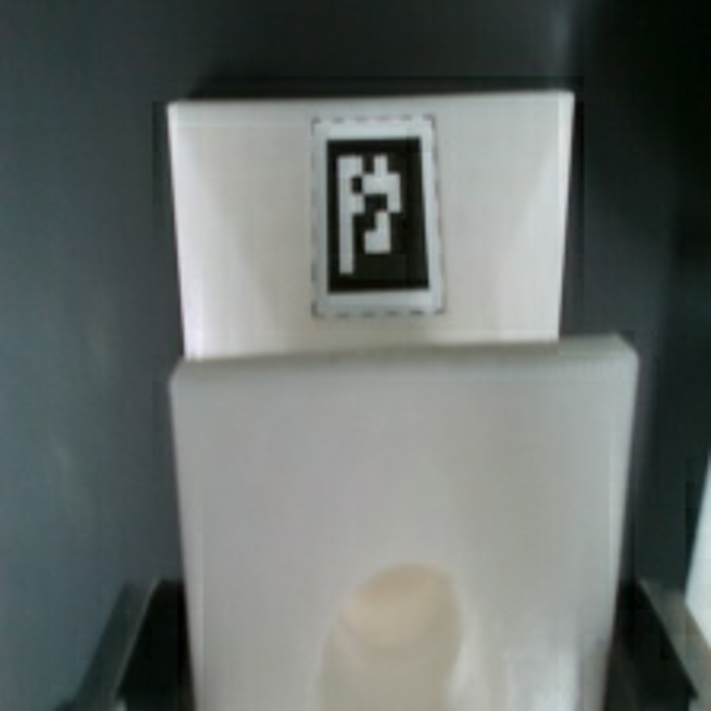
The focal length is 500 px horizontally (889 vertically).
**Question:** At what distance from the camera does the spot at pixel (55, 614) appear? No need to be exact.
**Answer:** 14 centimeters

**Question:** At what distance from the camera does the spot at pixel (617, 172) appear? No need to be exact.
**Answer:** 13 centimeters

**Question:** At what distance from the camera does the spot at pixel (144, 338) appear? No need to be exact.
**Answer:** 13 centimeters

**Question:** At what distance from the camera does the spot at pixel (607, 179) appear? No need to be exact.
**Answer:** 13 centimeters

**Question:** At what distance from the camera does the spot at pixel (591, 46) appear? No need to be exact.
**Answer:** 12 centimeters

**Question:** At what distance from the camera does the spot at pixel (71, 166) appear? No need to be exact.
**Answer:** 12 centimeters

